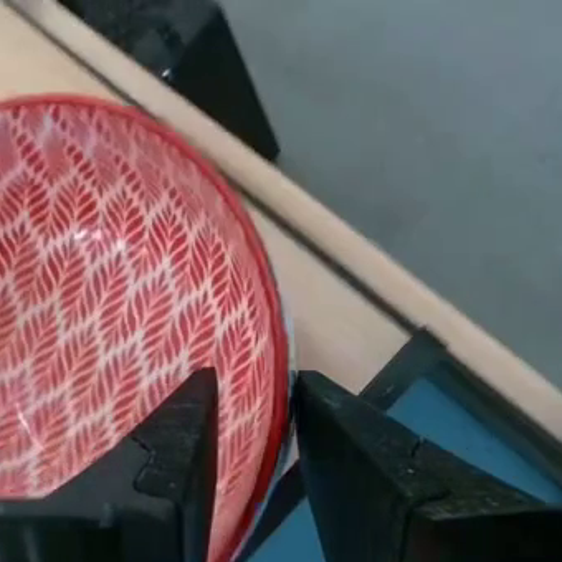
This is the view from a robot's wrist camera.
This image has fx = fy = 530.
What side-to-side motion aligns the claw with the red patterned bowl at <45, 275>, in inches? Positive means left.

2.2

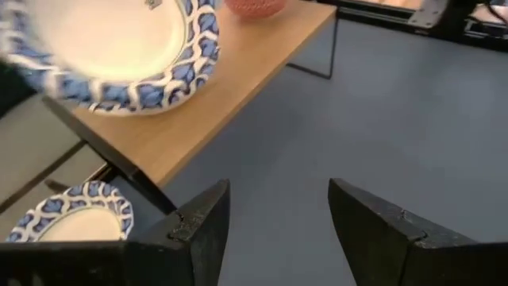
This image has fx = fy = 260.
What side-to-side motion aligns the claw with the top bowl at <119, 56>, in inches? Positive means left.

6.1

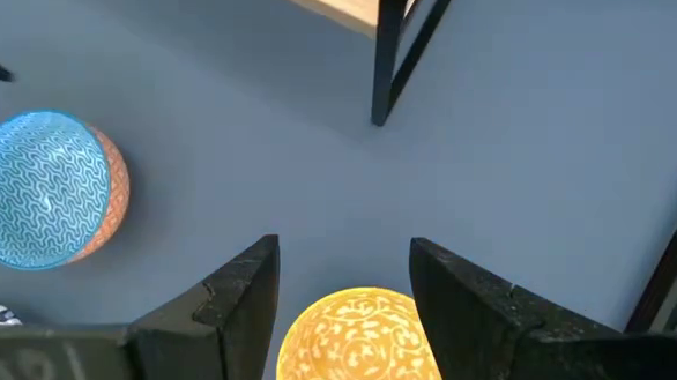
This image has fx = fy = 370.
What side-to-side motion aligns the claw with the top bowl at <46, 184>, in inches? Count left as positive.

8.4

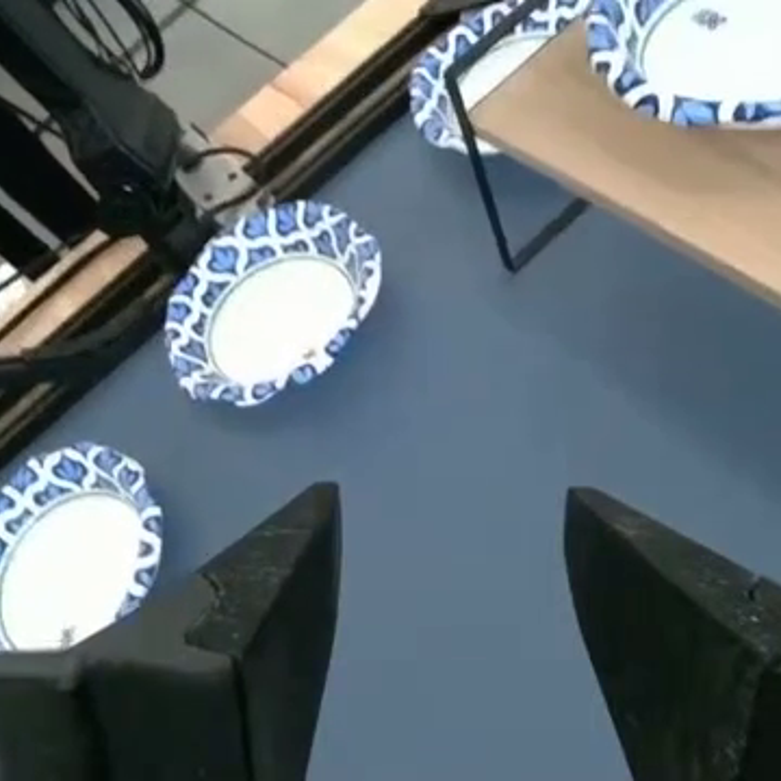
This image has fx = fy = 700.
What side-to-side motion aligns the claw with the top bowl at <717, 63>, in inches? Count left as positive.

-6.3

